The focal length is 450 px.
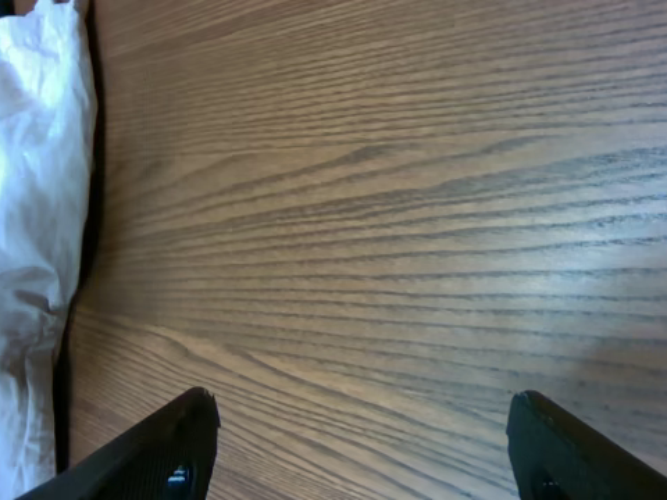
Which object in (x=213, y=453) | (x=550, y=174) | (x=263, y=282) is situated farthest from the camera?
(x=263, y=282)

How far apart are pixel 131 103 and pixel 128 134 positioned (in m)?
0.024

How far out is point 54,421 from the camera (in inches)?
14.86

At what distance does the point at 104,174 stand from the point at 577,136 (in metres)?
0.351

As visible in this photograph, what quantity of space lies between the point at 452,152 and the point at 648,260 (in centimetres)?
9.3

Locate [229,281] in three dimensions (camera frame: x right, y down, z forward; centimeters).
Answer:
(-6.4, 2.0, 28.7)

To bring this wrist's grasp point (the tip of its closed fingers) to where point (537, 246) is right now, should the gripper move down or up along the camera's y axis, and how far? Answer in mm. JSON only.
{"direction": "up", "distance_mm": 36}

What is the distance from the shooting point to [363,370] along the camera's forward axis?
227 millimetres

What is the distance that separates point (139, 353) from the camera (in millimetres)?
335

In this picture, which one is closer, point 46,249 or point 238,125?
point 238,125

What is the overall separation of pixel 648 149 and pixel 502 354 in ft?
0.325

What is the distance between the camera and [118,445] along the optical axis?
0.227ft

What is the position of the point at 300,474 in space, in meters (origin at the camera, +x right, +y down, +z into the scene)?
(-0.017, 0.122, 0.245)

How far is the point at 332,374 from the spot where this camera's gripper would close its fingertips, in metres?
0.146

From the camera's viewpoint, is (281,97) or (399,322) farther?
(281,97)

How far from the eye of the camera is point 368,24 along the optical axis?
24.0 cm

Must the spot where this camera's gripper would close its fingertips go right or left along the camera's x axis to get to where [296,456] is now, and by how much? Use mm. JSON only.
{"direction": "left", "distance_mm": 26}

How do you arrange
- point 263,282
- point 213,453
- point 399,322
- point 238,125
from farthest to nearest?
1. point 238,125
2. point 263,282
3. point 399,322
4. point 213,453

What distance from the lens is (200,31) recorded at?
0.321 meters

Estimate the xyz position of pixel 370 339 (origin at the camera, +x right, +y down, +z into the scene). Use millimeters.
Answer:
(19, 45, 226)

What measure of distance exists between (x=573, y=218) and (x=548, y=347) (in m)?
0.054

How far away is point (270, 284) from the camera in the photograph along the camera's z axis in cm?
26.7

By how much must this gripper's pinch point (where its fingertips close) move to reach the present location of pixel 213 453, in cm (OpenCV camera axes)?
(-3.1, 0.8, 0.1)

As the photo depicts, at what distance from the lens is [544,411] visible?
7.7cm

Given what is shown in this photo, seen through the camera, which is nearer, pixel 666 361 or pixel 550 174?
pixel 666 361

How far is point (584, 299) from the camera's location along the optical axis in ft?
0.564

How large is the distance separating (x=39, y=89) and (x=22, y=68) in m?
0.047
